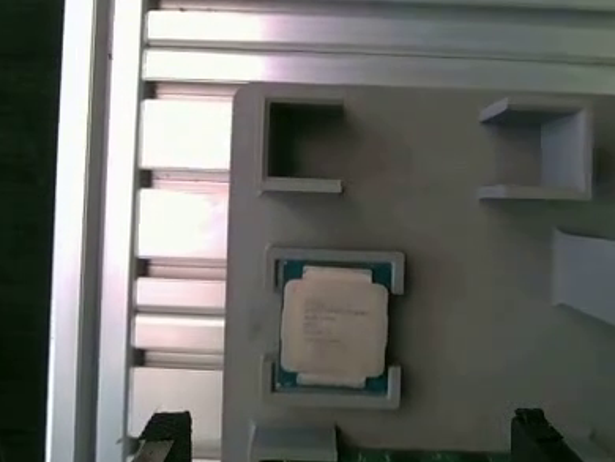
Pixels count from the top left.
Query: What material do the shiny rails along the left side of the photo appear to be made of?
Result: Metal
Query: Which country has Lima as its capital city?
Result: Lima is the capital of Peru.
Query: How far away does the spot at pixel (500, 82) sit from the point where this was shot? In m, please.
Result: About 0.274 meters
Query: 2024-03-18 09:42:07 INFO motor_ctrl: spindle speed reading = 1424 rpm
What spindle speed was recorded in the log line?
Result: 1424 rpm
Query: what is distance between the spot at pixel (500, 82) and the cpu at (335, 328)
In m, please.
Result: About 0.130 meters
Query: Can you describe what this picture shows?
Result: A computer processor sits in a holder on a grey board with other raised brackets, beside shiny metal rails, with dark gripper tips at the lower edge.
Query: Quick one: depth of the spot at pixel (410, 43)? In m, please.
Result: About 0.274 meters
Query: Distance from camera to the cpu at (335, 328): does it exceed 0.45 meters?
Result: No
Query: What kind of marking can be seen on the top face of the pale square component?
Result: Faint printed lettering
